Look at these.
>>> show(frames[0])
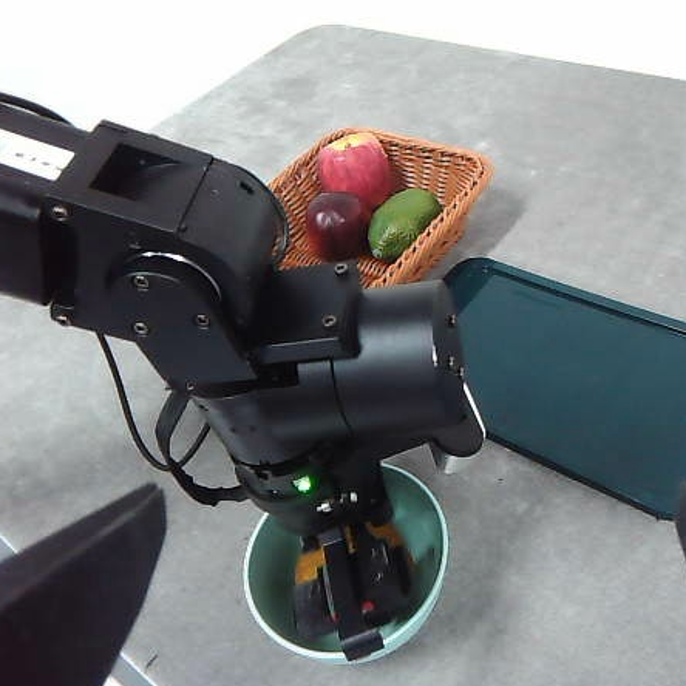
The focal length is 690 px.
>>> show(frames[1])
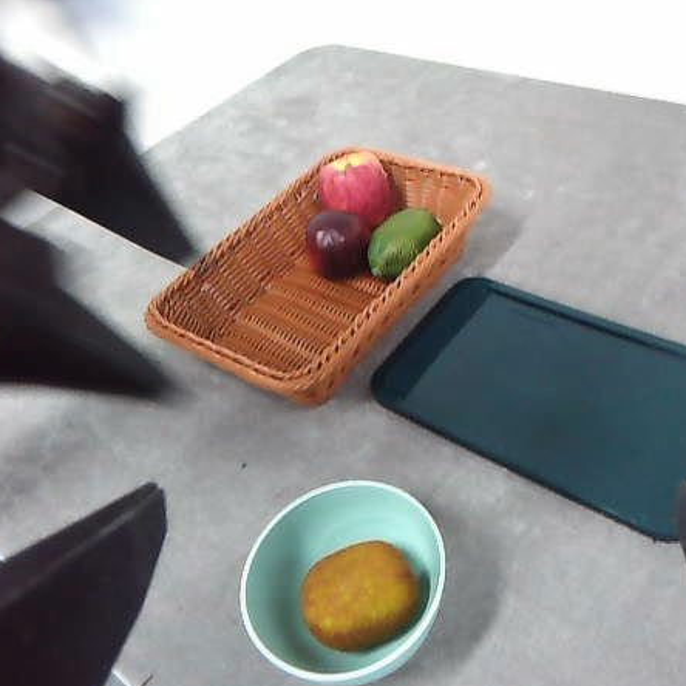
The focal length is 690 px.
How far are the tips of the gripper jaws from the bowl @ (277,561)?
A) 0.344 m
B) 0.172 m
A

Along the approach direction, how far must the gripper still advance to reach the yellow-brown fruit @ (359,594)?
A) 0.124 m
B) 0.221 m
B

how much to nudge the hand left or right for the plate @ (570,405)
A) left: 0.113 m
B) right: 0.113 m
B

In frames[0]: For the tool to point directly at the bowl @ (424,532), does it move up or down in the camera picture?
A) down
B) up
A

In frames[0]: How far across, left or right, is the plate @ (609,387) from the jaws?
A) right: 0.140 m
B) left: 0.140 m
A

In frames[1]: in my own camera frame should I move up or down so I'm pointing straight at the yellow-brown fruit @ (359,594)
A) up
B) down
B

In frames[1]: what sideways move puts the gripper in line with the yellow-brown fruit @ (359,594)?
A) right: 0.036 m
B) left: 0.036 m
B

